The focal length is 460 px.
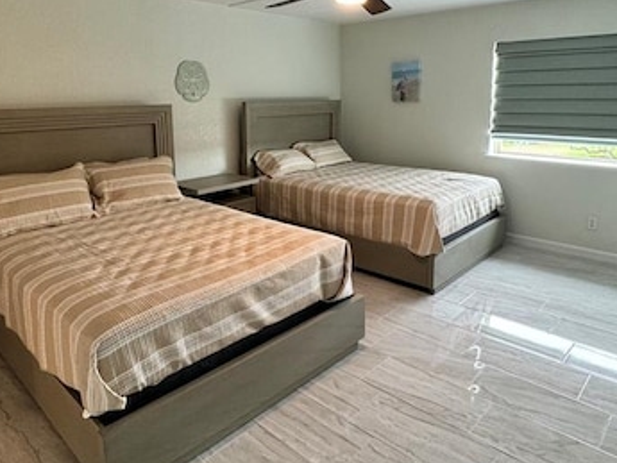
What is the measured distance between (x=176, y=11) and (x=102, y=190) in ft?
5.69

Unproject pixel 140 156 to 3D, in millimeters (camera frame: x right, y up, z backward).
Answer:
(-1420, 656, -3805)

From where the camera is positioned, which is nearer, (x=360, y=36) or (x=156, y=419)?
(x=156, y=419)

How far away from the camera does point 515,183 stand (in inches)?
176

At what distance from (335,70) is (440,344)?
12.1ft

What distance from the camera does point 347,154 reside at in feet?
18.4

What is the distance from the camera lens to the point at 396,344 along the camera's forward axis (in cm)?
291

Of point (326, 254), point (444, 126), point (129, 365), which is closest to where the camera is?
point (129, 365)

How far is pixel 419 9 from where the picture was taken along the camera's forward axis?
14.3 feet

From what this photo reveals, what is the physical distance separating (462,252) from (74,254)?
2.84 metres

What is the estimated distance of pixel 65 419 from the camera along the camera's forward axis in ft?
6.62

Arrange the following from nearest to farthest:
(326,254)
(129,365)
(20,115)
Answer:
(129,365) → (326,254) → (20,115)

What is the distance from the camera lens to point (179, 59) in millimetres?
3907

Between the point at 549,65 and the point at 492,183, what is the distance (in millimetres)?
1183

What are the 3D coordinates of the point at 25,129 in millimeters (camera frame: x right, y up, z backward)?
(-1981, 730, -3119)

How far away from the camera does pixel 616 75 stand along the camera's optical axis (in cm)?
375

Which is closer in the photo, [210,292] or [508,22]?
[210,292]

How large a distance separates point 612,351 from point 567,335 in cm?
24

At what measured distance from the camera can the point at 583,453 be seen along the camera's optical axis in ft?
6.93

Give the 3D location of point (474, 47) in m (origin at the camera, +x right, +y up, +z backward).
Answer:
(1.66, 1.85, -4.37)

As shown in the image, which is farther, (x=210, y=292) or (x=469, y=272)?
(x=469, y=272)

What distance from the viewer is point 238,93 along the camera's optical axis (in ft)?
14.6

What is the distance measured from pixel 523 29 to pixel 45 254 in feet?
13.9
